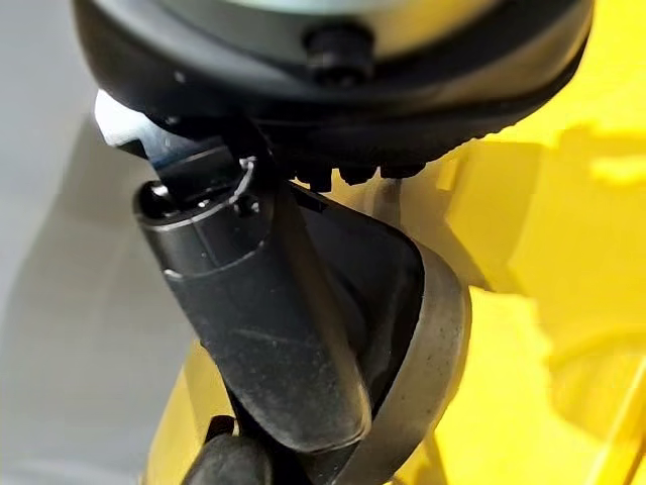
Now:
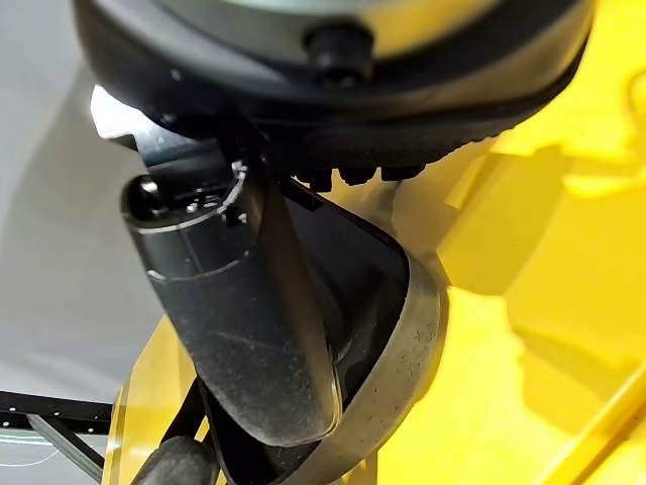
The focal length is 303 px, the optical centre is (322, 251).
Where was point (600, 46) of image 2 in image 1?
hidden
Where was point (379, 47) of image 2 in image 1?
on the gripper
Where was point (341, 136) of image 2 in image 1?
on the gripper
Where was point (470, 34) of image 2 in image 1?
on the gripper
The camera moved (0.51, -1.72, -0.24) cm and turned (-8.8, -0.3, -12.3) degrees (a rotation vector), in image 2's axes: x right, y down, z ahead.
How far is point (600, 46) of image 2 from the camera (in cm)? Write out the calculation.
Same point in image 1: hidden, so can't triangulate
Depth ≈ 12.8 cm
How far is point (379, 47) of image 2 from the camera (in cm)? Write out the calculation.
Same point in image 1: it moves with the camera, so can't triangulate
Depth ≈ 4.2 cm
